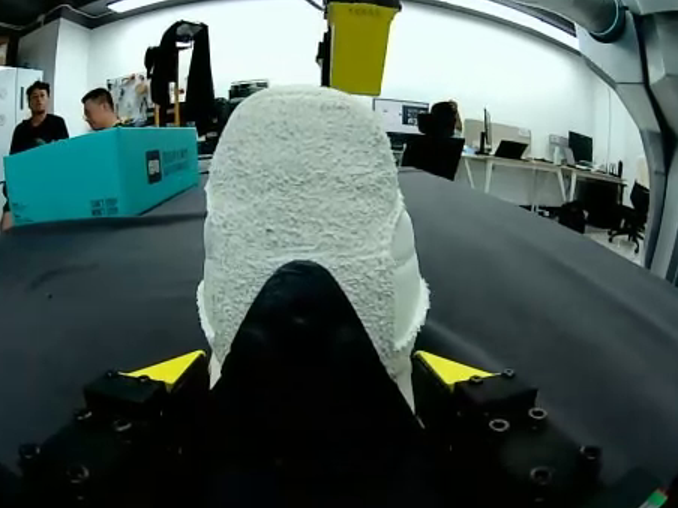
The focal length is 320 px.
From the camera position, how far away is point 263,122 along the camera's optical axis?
88 millimetres

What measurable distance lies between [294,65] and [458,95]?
179.6 cm

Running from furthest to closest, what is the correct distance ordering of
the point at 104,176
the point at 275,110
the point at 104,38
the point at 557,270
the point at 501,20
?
the point at 501,20 → the point at 104,38 → the point at 104,176 → the point at 557,270 → the point at 275,110

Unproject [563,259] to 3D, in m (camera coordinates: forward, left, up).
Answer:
(0.280, -0.243, -0.010)

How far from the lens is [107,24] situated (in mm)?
2204

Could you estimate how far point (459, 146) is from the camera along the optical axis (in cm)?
202.7

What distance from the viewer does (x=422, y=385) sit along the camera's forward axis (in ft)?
0.313

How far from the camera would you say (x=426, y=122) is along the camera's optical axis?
6.372 feet

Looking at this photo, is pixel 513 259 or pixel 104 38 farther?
pixel 104 38

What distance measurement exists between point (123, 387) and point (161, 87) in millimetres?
2634

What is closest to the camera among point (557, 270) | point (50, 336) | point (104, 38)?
point (50, 336)

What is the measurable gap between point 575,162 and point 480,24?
207.7 cm

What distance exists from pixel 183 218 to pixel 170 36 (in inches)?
90.60

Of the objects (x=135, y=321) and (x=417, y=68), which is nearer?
(x=135, y=321)

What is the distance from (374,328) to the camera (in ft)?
0.303

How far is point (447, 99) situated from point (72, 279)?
358.6 cm

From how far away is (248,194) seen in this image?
8.9 centimetres

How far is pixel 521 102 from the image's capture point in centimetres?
309.4

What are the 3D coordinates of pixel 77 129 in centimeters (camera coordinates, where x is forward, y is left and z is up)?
(243.3, 290.5, 136.9)

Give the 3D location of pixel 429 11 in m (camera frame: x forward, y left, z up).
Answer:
(2.641, -1.078, 2.649)

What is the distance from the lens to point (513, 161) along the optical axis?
2.781 meters

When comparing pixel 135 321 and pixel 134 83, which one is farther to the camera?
pixel 134 83
